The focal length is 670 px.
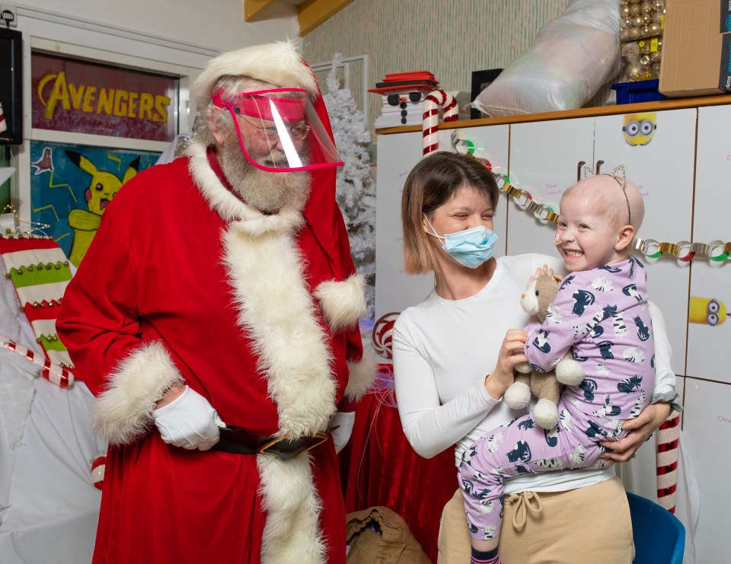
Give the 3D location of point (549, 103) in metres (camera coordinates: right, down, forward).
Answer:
(0.77, -0.75, 2.80)

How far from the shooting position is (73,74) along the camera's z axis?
145 inches

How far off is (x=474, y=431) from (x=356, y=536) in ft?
3.76

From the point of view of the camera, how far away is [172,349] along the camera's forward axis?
1526 mm

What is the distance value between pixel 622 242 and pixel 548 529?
0.63 metres

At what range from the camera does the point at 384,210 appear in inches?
139

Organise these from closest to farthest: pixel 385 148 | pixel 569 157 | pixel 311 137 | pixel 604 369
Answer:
pixel 604 369
pixel 311 137
pixel 569 157
pixel 385 148

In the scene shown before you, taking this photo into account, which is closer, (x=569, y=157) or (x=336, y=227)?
(x=336, y=227)

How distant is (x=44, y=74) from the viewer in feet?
11.6

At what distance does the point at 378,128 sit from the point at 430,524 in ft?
6.65

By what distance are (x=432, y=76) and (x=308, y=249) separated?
2.09m

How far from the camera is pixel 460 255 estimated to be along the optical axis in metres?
1.58

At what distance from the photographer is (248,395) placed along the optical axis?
1.50 metres

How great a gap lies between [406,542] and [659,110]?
1810 mm

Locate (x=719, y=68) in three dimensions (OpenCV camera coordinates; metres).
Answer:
(1.18, -0.71, 2.24)

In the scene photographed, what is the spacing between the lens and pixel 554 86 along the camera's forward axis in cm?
277

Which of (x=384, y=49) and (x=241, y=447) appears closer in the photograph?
(x=241, y=447)

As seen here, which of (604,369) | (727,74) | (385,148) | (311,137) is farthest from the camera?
(385,148)

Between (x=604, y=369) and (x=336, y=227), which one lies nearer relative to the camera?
(x=604, y=369)

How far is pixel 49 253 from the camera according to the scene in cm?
302

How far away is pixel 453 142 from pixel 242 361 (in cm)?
201

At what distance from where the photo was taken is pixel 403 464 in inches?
102

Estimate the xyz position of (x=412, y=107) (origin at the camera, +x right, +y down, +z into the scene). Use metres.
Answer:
(0.24, -0.89, 3.42)
